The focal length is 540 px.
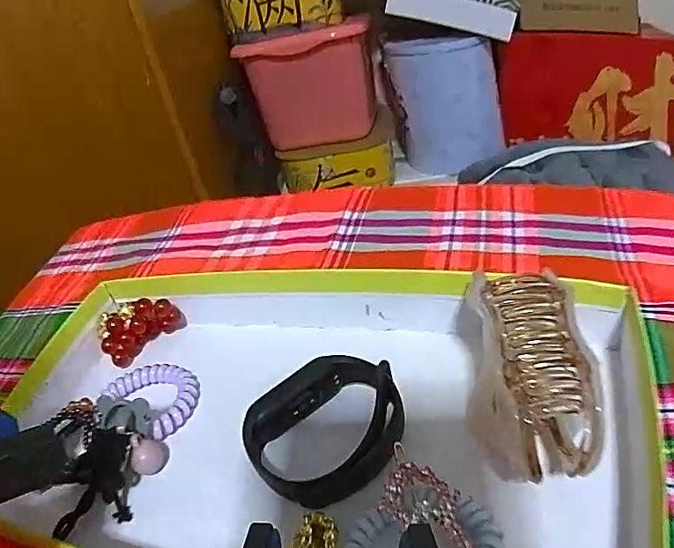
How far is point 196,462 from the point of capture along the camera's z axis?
0.703 ft

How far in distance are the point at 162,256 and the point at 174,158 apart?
379 millimetres

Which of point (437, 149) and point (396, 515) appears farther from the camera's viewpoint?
point (437, 149)

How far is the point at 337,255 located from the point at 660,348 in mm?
188

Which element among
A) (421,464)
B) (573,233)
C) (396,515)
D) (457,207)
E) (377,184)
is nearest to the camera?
(396,515)

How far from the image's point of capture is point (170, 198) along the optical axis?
74.2 cm

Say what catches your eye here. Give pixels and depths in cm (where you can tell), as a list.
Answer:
- black band (322, 432)
- shallow white tray (622, 520): 15.5 cm

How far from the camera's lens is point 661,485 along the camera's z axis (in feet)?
0.433

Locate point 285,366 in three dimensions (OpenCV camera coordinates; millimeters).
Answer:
(-24, 43, 251)

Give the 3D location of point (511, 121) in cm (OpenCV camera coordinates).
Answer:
(33.1, -31.0, 99.4)

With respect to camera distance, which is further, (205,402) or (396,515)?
(205,402)

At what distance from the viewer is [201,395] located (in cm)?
24.6

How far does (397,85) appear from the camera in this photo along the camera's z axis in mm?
938

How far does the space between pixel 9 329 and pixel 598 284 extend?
384 mm

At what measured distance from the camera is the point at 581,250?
0.941ft

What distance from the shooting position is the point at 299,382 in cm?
21.5

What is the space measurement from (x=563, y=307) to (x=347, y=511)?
10.7 centimetres

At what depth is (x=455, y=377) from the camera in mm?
224
